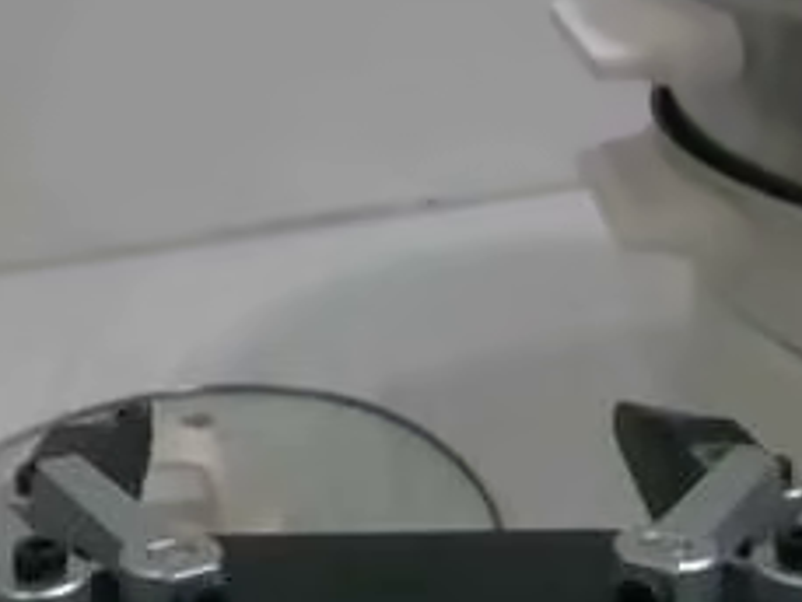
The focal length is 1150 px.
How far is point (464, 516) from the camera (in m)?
0.451
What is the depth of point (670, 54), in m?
0.348
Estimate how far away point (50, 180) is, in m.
0.731
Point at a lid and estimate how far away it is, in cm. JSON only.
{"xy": [281, 460], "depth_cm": 50.6}
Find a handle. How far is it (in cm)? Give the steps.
Pixel: (646, 33)
Edges: (562, 29), (737, 29)
Span in the image = 737 - 562 = 175 px
Actual span ≈ 5.5 cm
Depth = focal length * actual span / span in the image = 1150 * 5.5 / 175 = 36.1 cm
